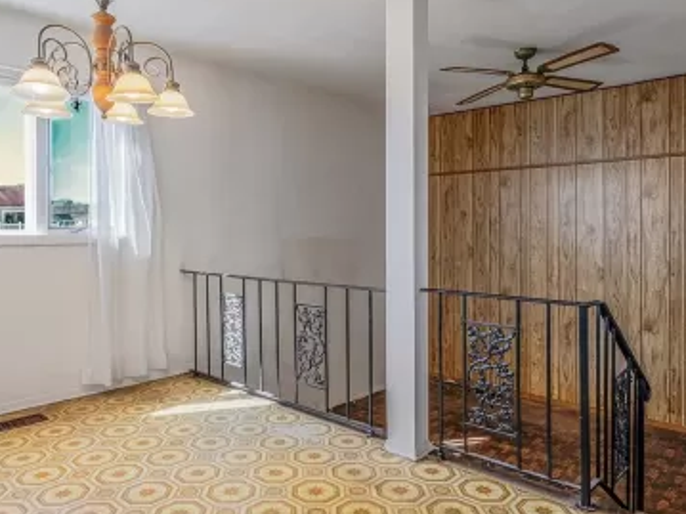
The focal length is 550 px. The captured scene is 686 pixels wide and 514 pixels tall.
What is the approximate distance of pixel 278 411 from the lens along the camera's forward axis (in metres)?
3.53

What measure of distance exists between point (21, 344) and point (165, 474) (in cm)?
155

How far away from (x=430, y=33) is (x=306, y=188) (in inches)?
84.5

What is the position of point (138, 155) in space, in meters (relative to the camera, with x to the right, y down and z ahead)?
(-1.50, -0.75, 3.91)

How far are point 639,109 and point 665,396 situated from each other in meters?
2.62

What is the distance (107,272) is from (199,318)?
94 centimetres

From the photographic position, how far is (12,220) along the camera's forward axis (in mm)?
3523

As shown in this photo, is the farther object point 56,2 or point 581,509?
point 56,2

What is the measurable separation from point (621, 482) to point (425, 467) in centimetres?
241

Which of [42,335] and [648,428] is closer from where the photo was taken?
[42,335]

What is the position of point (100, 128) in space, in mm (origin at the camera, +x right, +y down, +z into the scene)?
(-1708, -906, 3727)

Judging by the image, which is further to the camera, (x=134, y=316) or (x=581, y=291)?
(x=581, y=291)

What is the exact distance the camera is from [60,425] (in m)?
3.28

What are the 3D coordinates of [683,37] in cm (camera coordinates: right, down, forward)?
(243, -160, 403)

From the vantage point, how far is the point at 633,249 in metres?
5.33

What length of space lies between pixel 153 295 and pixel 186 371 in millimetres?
724

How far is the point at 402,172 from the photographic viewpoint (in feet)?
9.12

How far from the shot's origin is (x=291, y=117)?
531 cm

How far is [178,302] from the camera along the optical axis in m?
4.34

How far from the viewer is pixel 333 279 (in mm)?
5969

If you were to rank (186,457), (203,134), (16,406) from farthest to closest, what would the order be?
(203,134) → (16,406) → (186,457)

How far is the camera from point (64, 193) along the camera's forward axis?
12.2 ft

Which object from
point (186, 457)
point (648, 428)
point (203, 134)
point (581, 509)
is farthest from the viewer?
point (648, 428)
